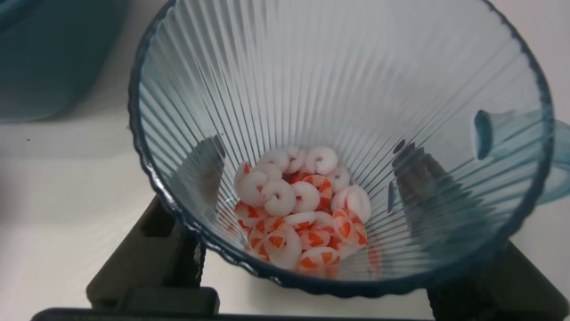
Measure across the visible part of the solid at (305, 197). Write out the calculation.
Physical size ≈ 1.4 cm
Endpoints: (305, 182), (306, 211)
Size in the image = √((306 − 305)² + (211 − 182)²) = 29 px
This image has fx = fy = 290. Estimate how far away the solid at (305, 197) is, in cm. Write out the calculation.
Depth = focal length × physical size ÷ size in the image = 290 × 1.4 ÷ 29 = 14.0 cm
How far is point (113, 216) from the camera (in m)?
0.151
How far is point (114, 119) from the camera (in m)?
0.174
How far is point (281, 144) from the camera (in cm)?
15.9
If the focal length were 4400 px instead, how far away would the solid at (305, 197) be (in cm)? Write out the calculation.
Depth = focal length × physical size ÷ size in the image = 4400 × 1.4 ÷ 29 = 212.4 cm
